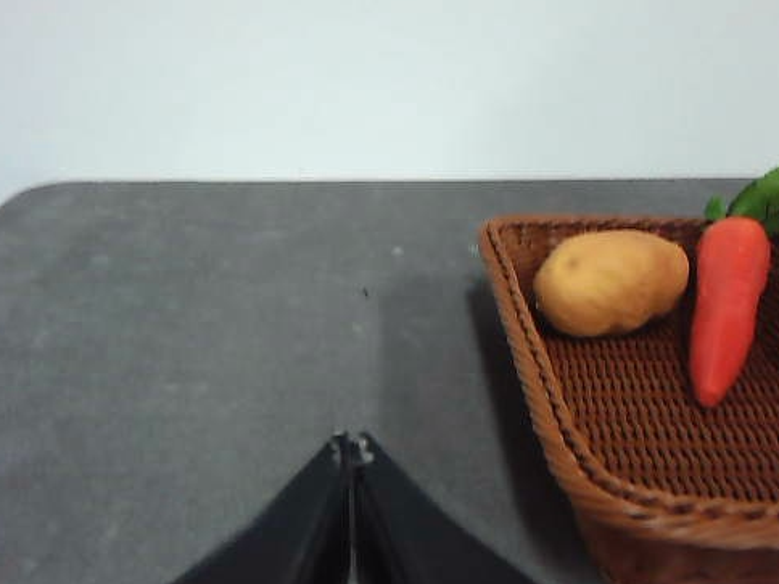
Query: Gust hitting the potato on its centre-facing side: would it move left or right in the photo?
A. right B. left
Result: A.
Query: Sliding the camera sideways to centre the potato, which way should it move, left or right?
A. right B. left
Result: A.
